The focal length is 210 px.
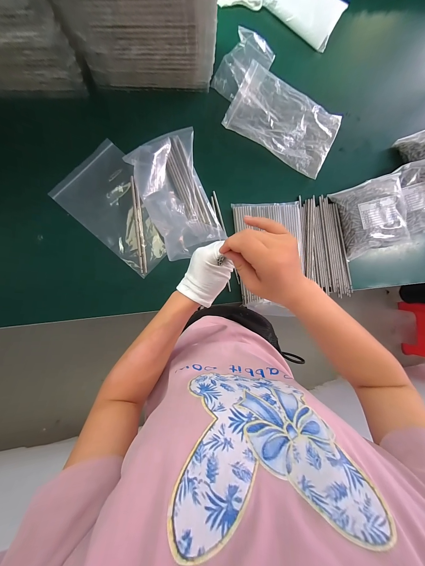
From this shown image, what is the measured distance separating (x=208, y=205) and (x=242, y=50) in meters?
0.40

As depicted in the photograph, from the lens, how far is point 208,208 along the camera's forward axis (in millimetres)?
526

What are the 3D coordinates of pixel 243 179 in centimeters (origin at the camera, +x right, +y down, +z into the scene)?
(8.1, -27.2, 54.3)

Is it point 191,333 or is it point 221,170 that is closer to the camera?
point 191,333

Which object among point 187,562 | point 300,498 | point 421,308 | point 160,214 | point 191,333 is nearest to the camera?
point 187,562

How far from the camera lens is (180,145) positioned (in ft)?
1.70

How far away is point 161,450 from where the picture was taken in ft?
0.57

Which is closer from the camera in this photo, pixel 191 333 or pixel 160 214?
pixel 191 333

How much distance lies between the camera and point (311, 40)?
1.812ft

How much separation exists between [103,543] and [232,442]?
0.339 ft

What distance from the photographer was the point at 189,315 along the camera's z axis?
12.51 inches

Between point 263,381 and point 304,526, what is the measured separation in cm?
12.8

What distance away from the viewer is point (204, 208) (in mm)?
525

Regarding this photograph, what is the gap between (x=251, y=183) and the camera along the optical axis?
21.46 inches

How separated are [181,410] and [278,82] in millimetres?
764

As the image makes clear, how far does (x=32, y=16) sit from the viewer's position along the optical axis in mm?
347

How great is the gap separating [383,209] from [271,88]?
43.5 centimetres

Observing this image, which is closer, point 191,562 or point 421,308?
point 191,562

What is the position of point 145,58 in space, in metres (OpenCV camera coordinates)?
(-0.142, -0.479, 0.440)

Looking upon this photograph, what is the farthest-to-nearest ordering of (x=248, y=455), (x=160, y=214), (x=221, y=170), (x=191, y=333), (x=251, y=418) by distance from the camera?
(x=221, y=170), (x=160, y=214), (x=191, y=333), (x=251, y=418), (x=248, y=455)

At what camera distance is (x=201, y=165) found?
518 millimetres

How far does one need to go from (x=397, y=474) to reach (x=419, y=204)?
0.66 m

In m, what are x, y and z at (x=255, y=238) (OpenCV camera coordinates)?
(0.046, -0.047, 0.218)
